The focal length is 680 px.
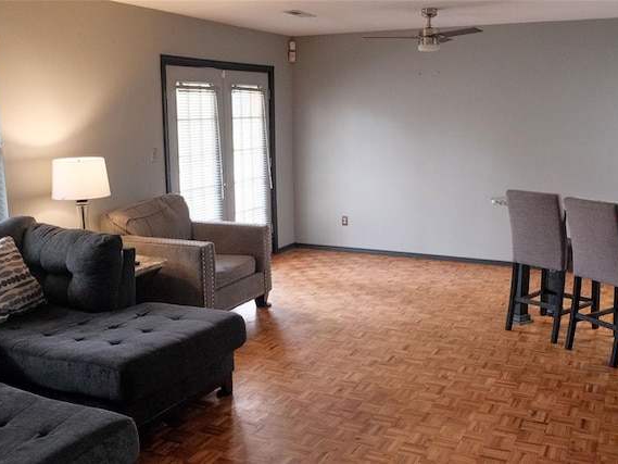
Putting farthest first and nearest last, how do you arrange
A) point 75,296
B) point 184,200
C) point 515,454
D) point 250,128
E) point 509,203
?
point 250,128 > point 184,200 > point 509,203 > point 75,296 > point 515,454

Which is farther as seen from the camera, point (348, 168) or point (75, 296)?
point (348, 168)

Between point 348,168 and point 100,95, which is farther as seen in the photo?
point 348,168

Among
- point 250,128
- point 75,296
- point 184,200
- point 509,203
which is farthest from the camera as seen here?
point 250,128

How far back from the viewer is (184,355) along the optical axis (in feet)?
10.1

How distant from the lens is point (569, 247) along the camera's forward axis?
4.32 metres

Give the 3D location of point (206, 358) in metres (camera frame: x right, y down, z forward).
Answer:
(-0.48, 0.60, 3.24)

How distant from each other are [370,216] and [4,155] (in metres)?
3.89

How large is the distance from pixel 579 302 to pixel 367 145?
3100 millimetres

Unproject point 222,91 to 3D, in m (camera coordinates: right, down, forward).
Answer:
(-0.76, -1.22, 5.97)

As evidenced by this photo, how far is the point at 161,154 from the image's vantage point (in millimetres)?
5317

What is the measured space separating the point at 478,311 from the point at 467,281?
2.96ft

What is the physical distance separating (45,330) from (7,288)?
342 mm

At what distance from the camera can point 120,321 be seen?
3355mm

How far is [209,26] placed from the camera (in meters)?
5.75

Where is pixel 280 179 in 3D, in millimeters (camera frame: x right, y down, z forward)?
(-294, -543, 7110)

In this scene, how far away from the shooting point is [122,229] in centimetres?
461

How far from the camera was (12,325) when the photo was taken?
3.28 metres

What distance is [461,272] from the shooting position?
626cm

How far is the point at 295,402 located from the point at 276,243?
3.75 m

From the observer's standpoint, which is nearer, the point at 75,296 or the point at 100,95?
the point at 75,296

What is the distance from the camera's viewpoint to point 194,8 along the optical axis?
5.09 m

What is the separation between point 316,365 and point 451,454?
3.98 ft
